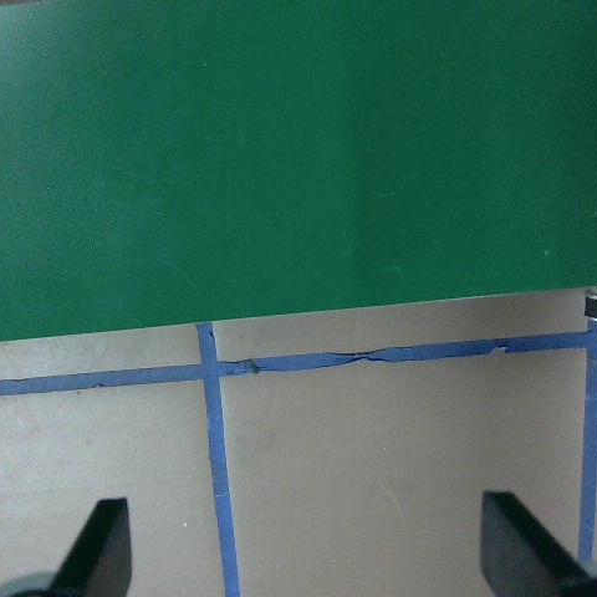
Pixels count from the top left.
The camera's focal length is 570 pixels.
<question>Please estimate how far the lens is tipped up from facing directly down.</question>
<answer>12 degrees.</answer>
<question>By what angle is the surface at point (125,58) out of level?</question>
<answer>1 degree.</answer>
